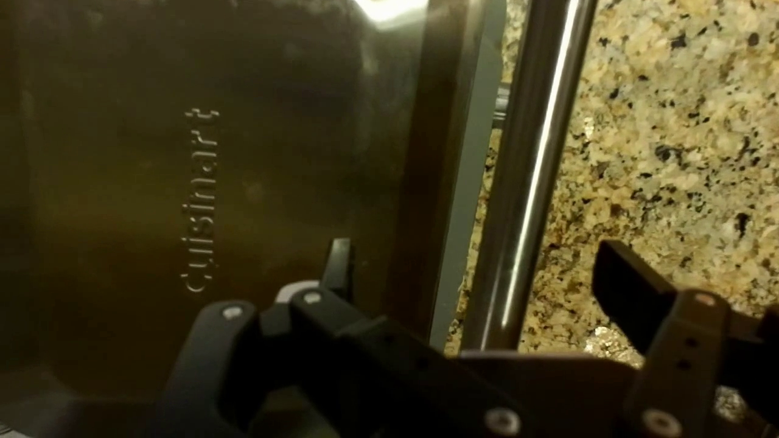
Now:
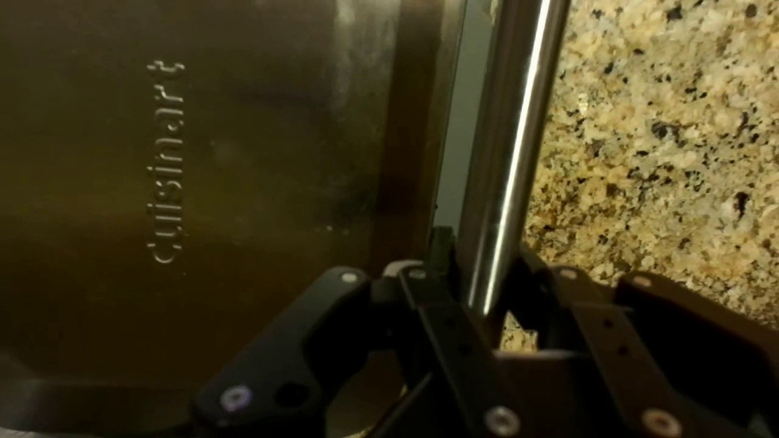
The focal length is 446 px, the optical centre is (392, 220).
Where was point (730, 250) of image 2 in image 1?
[730, 269]
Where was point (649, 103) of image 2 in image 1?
[653, 127]
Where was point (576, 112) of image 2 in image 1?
[581, 135]
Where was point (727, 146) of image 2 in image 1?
[729, 169]
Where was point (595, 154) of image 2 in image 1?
[600, 176]
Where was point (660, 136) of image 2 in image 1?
[663, 159]
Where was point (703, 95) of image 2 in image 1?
[706, 119]
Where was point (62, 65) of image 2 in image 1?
[107, 113]
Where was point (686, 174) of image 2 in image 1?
[688, 195]
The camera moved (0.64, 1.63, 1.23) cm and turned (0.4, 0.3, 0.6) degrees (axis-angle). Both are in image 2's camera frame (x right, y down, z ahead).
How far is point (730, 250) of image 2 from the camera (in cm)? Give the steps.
Same point in image 1: (730, 269)
Lens distortion: small
Corrected for the turn = (730, 269) rotated by (-0.4, -0.3, -0.6) degrees = (727, 268)
Shift in y = 268 − 250 = 18 px
Pixels from centre = 268 − 220 = 48 px
Depth = (focal length × move down − pixels from centre × move ahead) / shift = (446 × 1.63 − 48 × 1.23) / 18 = (726.98 − 59.04) / 18 = 667.94 / 18 = 37.1 cm
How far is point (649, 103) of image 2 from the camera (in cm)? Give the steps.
Same point in image 1: (653, 127)
Lens distortion: small
Corrected for the turn = (653, 127) rotated by (-0.4, -0.3, -0.6) degrees = (649, 128)
Shift in y = 128 − 103 = 25 px
Pixels from centre = 128 − 220 = -92 px
Depth = (focal length × move down − pixels from centre × move ahead) / shift = (446 × 1.63 − (-92) × 1.23) / 25 = (726.98 − (-113.16)) / 25 = 840.14 / 25 = 33.6 cm
